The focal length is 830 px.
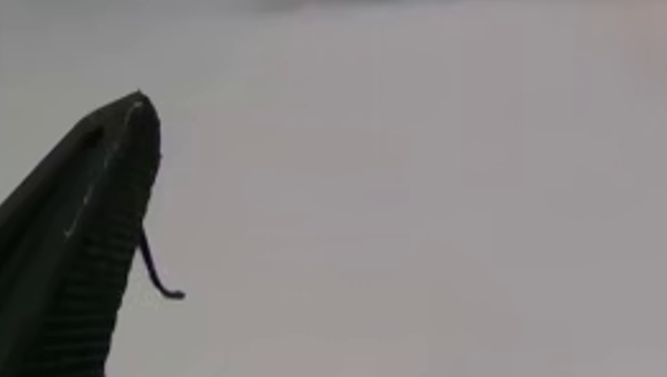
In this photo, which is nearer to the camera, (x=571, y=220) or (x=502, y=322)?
(x=502, y=322)

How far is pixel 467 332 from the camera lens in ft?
0.98

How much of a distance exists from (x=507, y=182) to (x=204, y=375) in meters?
0.15

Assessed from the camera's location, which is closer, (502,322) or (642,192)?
(502,322)

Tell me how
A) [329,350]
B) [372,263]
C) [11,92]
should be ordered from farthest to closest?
[11,92], [372,263], [329,350]

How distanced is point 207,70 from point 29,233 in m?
0.35

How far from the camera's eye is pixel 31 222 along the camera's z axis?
0.301ft

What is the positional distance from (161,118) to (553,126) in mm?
190

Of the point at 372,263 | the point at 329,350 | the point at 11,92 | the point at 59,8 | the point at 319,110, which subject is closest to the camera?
the point at 329,350

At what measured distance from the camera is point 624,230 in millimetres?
327

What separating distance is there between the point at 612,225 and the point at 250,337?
0.495ft

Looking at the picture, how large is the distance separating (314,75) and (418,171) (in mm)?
92

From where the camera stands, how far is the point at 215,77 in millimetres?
431

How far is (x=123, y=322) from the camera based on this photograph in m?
0.32

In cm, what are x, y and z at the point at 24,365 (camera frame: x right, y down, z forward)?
(-2.8, 1.6, 7.8)

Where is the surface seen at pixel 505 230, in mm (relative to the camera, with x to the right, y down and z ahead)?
(71, 17, 334)

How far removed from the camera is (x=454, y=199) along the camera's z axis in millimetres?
349

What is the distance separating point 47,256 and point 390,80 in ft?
1.11

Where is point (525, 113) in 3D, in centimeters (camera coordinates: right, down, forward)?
(9.2, -3.6, 38.6)

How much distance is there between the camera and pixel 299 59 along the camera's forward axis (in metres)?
0.44

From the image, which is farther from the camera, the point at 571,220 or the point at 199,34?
the point at 199,34

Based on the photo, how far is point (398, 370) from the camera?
0.29m

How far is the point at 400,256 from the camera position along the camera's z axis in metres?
0.33
